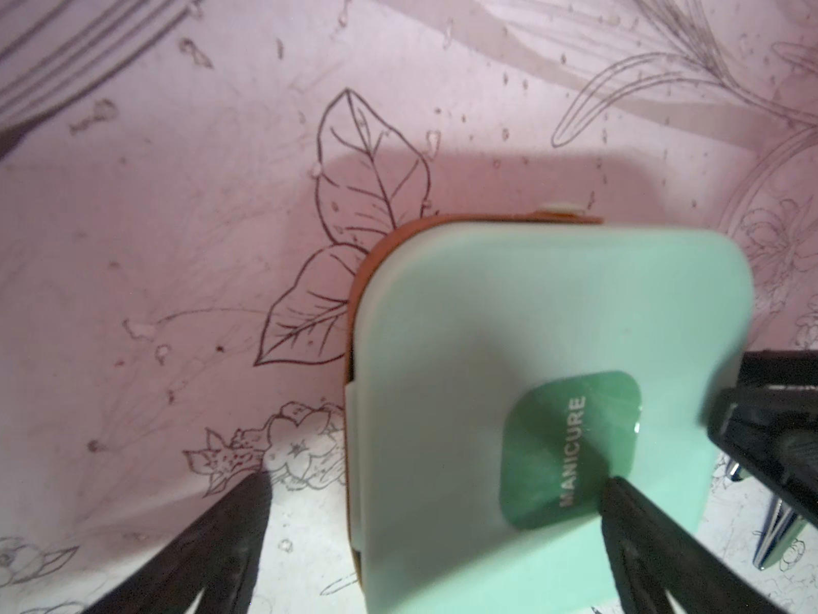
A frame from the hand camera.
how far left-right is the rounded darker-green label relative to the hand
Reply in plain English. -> About 34 mm right.
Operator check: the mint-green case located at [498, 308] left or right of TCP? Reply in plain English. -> Right.
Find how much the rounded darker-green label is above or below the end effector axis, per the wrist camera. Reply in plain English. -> Roughly 25 mm up.
